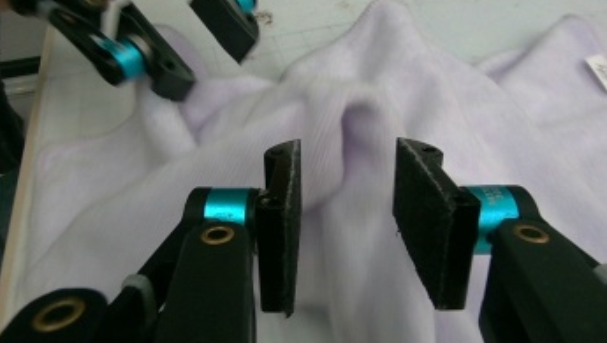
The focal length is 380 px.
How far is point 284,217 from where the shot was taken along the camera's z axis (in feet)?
0.243

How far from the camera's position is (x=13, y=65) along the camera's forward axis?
118.1 cm

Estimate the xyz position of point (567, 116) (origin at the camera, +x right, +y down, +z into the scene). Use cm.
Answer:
(17.2, -3.6, 24.4)

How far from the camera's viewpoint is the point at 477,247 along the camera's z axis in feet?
0.246

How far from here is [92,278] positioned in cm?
17.2

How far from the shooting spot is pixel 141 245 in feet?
0.554

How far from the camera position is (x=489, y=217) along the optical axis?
0.074 m

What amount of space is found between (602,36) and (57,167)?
0.408 m

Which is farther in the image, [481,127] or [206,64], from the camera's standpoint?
[206,64]

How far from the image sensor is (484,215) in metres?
0.074

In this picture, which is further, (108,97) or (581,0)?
(581,0)

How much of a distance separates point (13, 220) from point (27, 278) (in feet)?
0.137

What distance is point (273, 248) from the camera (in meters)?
0.076

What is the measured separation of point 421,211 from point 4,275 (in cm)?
20.2

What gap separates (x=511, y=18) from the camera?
1.033 ft

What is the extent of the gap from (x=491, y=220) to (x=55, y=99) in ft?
0.926

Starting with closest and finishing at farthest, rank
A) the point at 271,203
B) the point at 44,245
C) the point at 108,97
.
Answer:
1. the point at 271,203
2. the point at 44,245
3. the point at 108,97

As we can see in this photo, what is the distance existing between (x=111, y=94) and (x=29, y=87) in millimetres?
1180

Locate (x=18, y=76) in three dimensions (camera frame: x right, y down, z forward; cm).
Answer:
(-89.5, -29.9, 119.5)

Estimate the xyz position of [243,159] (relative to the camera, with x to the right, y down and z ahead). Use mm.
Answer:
(-26, -5, 164)

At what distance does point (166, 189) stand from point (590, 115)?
262 millimetres

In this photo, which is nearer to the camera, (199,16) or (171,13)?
(199,16)

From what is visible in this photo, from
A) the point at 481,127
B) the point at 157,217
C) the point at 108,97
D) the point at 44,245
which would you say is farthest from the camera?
the point at 108,97
